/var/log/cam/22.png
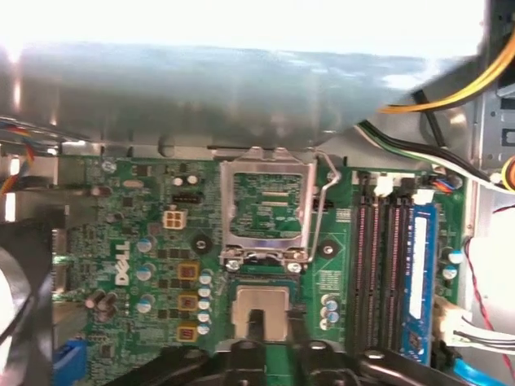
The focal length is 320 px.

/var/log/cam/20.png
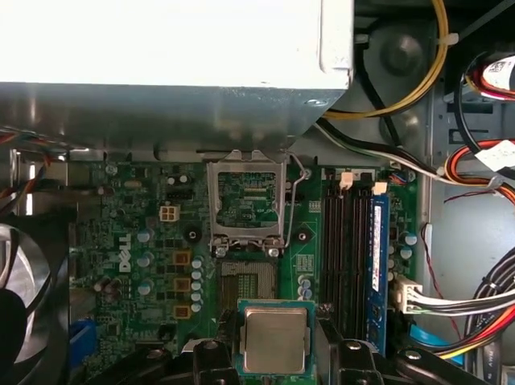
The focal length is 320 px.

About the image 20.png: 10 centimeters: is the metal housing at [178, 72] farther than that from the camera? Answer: No.
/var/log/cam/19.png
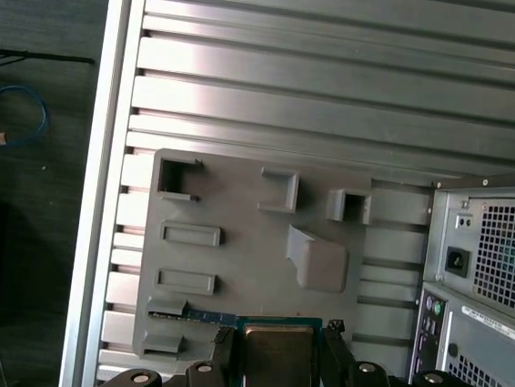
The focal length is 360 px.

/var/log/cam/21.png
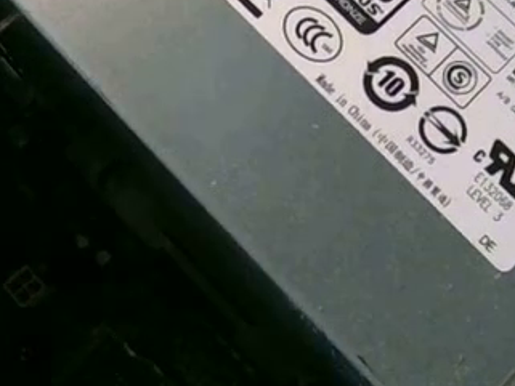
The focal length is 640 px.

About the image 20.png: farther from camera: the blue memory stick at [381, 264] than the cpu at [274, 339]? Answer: Yes.
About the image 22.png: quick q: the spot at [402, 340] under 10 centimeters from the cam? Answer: No.
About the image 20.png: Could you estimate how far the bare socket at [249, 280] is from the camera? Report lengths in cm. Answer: 21.9 centimeters.
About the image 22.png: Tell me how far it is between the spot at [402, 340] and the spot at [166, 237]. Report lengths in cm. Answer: 15.0 centimeters.
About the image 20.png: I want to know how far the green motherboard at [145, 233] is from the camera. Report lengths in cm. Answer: 21.1 centimeters.
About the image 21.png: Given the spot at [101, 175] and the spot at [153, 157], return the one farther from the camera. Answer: The spot at [101, 175].
